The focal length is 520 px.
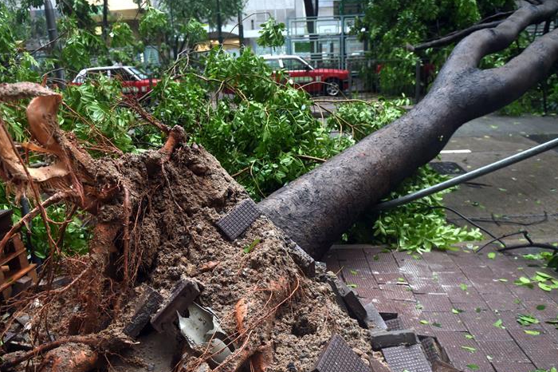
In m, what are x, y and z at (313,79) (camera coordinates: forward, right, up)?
(12.66, 0.84, 2.57)

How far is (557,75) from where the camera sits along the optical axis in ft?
37.2

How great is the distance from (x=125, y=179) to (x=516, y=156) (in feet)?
11.9

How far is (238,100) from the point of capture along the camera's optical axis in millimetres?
5868

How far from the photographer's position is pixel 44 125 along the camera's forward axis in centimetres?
225

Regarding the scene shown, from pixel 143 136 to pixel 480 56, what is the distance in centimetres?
465

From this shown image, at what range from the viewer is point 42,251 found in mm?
4835

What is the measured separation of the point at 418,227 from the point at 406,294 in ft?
4.20

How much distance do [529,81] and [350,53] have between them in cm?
1010

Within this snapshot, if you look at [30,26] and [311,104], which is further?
[30,26]

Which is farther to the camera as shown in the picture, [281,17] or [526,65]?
[281,17]

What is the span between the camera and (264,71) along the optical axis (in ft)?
19.6

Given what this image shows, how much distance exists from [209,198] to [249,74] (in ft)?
9.33

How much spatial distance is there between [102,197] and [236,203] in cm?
100

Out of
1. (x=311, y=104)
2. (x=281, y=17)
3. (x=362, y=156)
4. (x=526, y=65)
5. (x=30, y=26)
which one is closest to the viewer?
(x=362, y=156)

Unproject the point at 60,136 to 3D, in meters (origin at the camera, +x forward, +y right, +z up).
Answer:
(2.36, -0.99, 0.22)

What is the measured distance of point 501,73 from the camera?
258 inches

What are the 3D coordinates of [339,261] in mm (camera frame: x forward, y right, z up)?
(4933, 578, -714)

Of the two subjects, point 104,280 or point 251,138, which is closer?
point 104,280

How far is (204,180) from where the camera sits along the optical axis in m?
3.47

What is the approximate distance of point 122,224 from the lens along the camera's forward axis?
9.25 feet

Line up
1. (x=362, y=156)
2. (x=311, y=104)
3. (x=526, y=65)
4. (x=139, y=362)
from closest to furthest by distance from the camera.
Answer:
(x=139, y=362) → (x=362, y=156) → (x=311, y=104) → (x=526, y=65)

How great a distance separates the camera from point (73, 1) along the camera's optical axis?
9576mm
